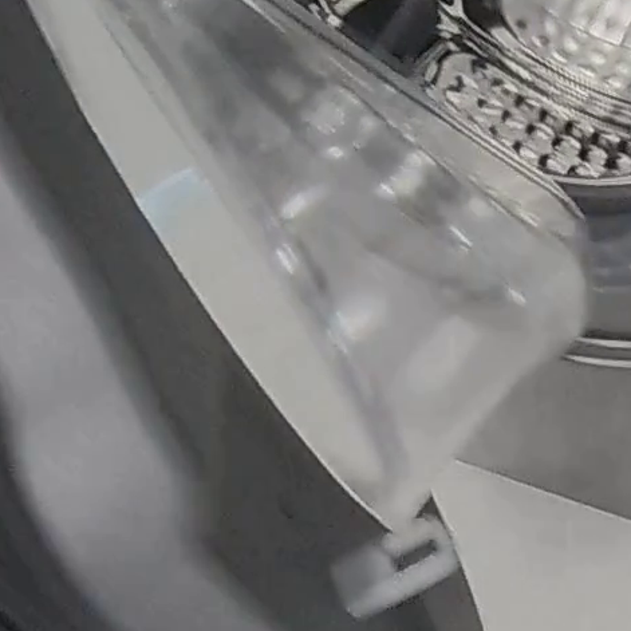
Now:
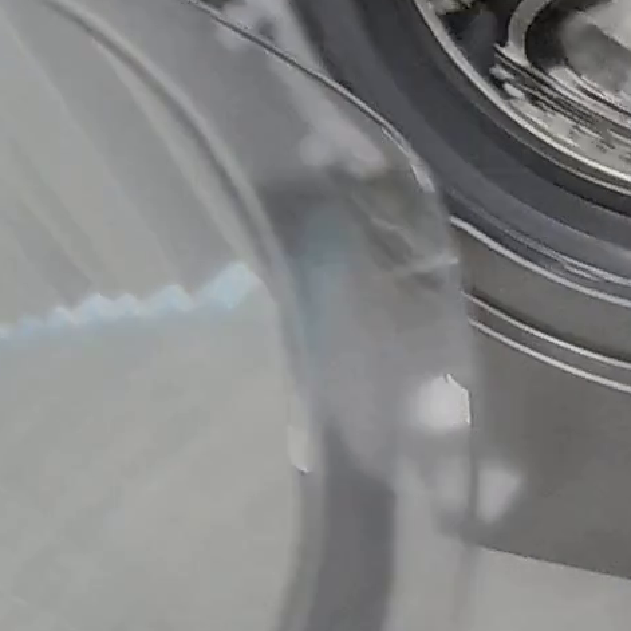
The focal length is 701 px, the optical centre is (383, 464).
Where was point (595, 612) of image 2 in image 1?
[471, 499]
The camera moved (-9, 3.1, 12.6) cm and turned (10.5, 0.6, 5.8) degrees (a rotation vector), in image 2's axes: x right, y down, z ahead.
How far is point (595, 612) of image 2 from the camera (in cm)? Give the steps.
Match in image 1: (471, 499)
Lens distortion: too large to triangulate
Estimated depth ≈ 58.9 cm
